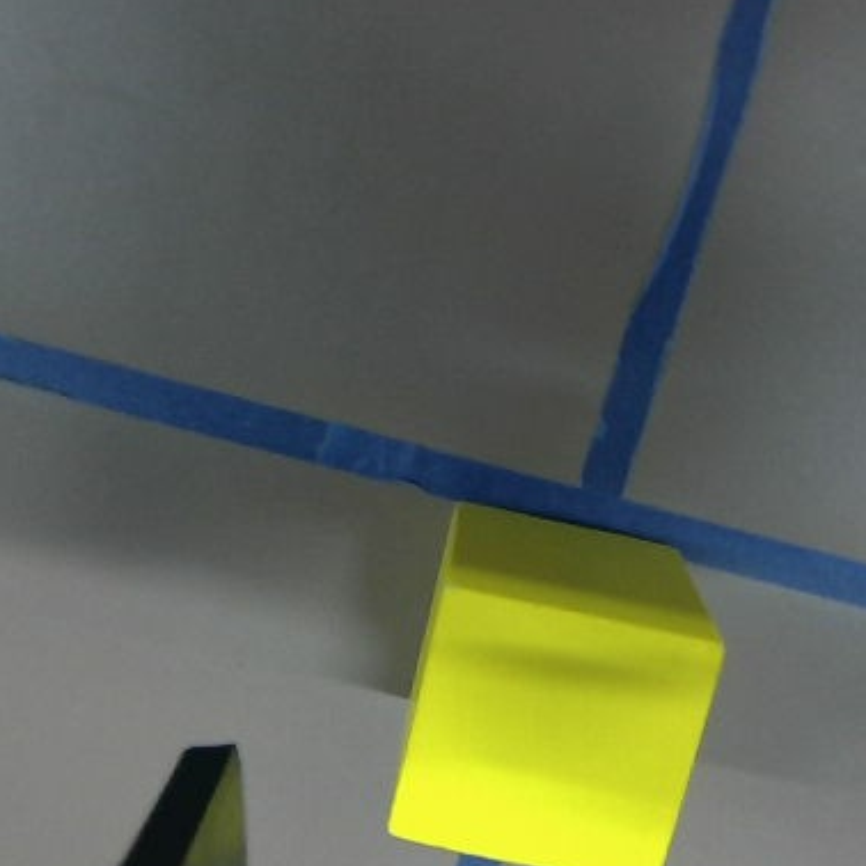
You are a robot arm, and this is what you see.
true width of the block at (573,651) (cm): 5.0
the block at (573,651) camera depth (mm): 182
